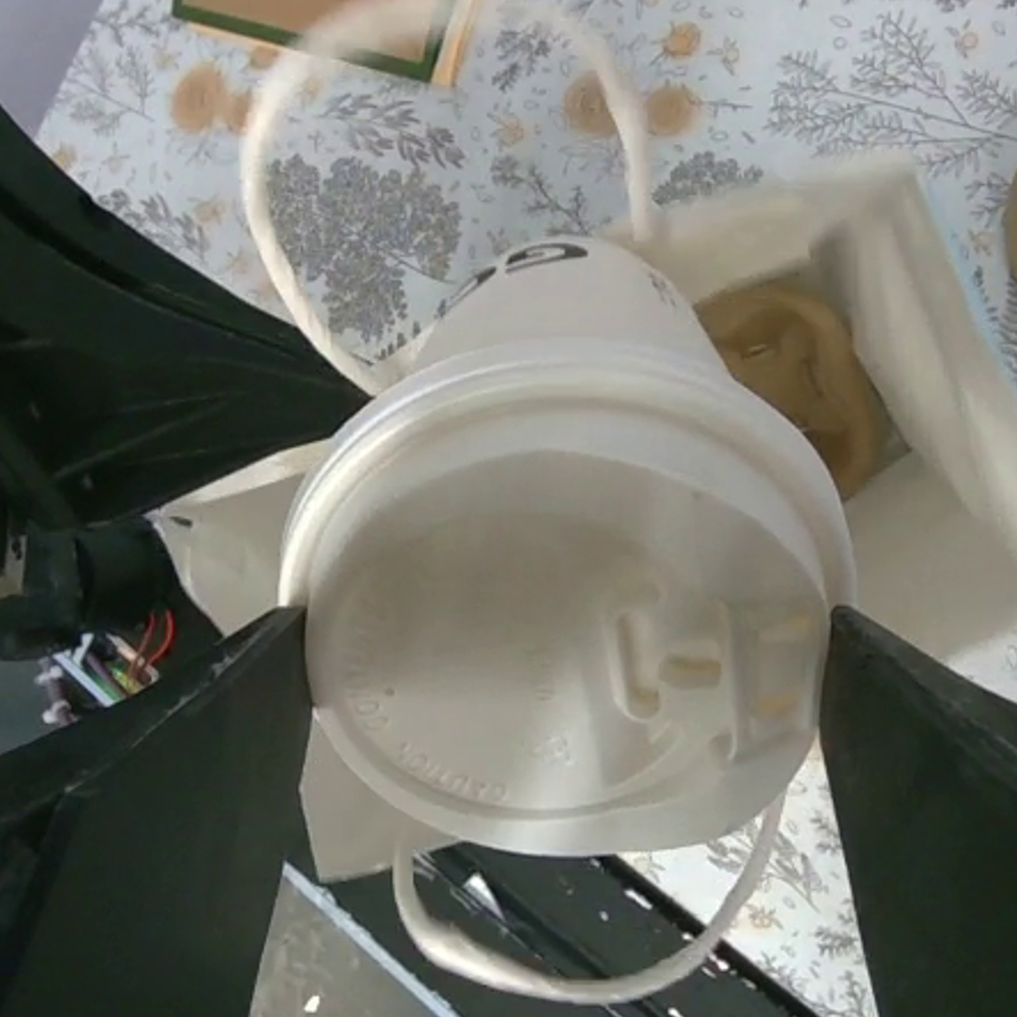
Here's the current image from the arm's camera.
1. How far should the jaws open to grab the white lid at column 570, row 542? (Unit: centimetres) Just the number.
7.9
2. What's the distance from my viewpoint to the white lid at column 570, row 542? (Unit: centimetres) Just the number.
13.4
